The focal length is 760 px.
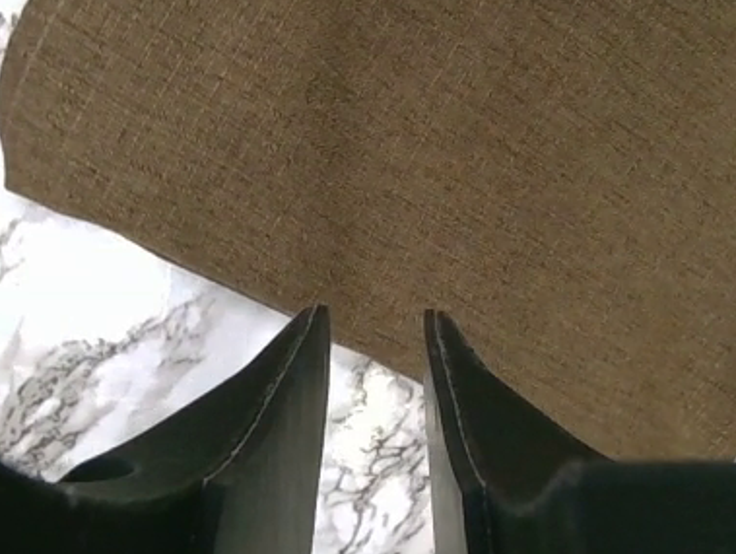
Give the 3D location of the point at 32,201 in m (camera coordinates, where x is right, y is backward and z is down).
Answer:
(-0.084, -0.193, -0.019)

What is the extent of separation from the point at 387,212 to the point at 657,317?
9.0 cm

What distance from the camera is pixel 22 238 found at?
0.702 feet

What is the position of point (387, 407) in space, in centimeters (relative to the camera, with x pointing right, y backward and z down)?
(0.6, -23.9, 4.0)

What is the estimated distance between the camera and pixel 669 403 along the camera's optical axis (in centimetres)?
23.4

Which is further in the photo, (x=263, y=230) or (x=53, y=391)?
(x=53, y=391)

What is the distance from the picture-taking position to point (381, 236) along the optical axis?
210 millimetres

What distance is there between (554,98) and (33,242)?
15.0 cm

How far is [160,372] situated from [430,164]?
10.0cm

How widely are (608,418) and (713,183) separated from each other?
0.08m

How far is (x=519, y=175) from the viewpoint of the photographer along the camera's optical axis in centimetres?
21.3

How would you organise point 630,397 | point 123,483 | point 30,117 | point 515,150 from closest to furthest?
point 123,483, point 30,117, point 515,150, point 630,397

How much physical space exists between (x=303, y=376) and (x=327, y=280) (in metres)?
0.09

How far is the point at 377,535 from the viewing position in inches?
9.91

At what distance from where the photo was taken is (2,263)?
215 millimetres

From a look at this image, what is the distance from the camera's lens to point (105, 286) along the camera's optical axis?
22.0cm

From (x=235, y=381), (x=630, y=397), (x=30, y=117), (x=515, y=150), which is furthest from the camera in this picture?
(x=630, y=397)

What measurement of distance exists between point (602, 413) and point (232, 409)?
0.16m

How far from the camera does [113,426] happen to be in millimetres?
232

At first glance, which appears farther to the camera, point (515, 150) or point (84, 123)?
point (515, 150)

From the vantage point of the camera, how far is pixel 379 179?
20.4cm

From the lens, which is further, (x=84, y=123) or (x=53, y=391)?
(x=53, y=391)

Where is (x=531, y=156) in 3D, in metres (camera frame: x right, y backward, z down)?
(0.046, -0.212, -0.034)
